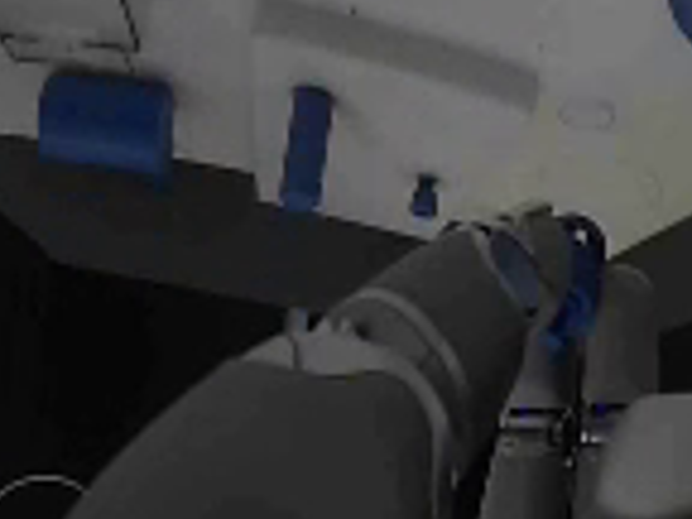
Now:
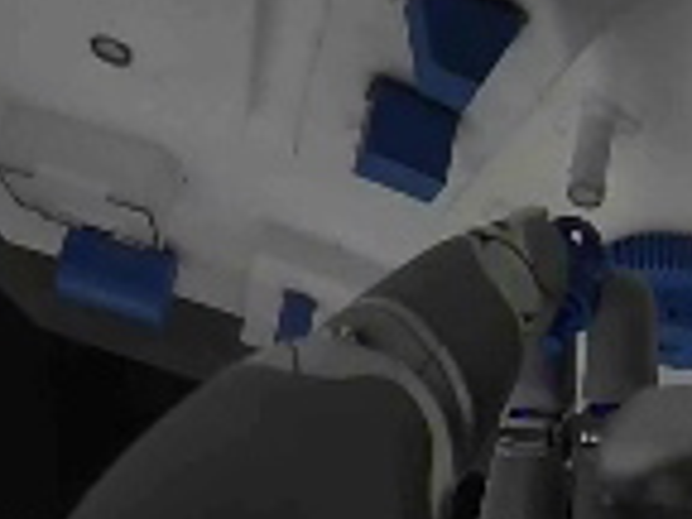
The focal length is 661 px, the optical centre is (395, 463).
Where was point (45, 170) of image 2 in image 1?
out of view
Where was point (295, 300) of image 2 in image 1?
[306, 99]
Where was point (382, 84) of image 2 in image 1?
out of view
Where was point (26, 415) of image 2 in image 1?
[63, 376]
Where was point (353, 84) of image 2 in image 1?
out of view
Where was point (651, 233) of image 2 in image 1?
out of view
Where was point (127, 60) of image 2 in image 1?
out of view
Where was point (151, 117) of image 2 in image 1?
out of view
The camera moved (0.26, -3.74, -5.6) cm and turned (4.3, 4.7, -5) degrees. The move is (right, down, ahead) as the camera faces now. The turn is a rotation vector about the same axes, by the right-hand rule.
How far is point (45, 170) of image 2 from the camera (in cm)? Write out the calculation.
Same point in image 1: out of view, so can't triangulate
Estimated depth ≈ 21.4 cm
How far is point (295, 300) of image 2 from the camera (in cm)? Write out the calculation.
Same point in image 1: (306, 99)
Lens distortion: too large to triangulate
Estimated depth ≈ 29.3 cm
